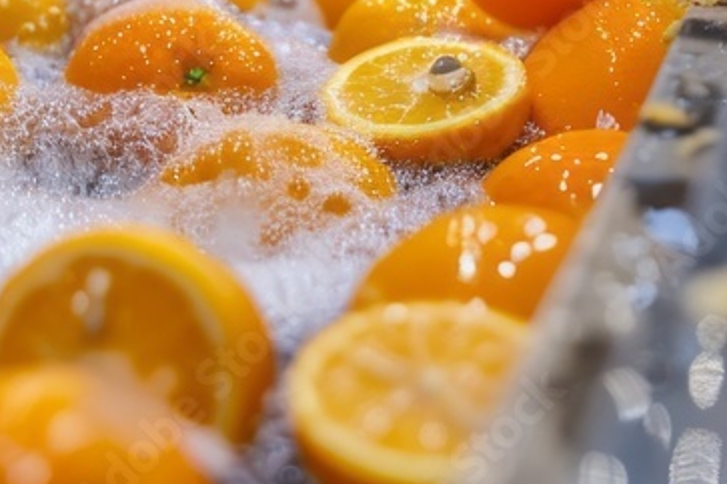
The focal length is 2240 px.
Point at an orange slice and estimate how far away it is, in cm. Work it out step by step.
Location: (139, 323)
Edge pixels: (5, 285), (275, 363)
Span in pixels = √((275 - 5)² + (363 - 285)²) = 281 px
Actual span ≈ 5.8 cm
Distance = focal length × actual span / span in pixels = 2240 × 5.8 / 281 = 46.2 cm
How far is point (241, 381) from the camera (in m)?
0.454
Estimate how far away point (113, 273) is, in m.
0.462
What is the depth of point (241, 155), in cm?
58.8
